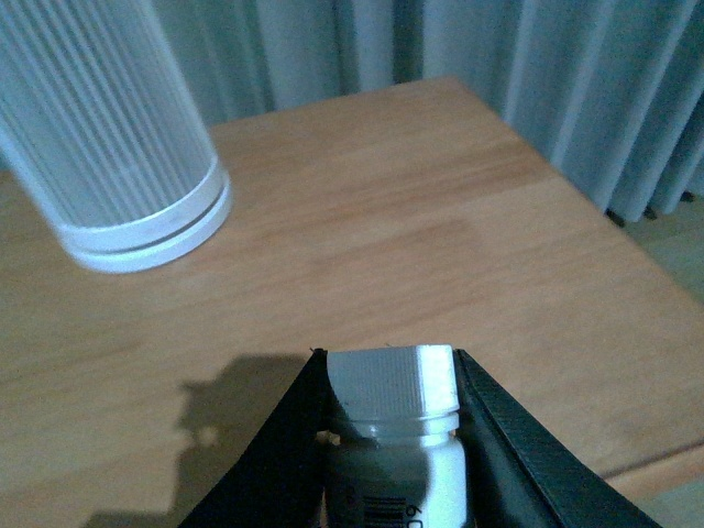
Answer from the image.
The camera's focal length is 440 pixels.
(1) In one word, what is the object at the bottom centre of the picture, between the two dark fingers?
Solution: Bottle.
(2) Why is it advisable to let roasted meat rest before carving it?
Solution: Resting allows the juices to redistribute, so that the meat remains moist when it is carved.
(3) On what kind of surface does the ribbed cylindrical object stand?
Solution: It stands on a light brown wooden tabletop.
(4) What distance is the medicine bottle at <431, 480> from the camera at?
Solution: 7.6 cm
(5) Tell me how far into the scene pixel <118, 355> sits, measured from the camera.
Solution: 24.5 cm
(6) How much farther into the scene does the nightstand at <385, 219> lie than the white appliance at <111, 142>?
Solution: 6.8 cm
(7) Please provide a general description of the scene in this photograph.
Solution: A small bottle with a white cap is positioned between two dark gripper fingers at the bottom of the view. Behind it is a wooden tabletop bearing a white, ribbed cylindrical object, with pleated bluish-grey curtains in the background.
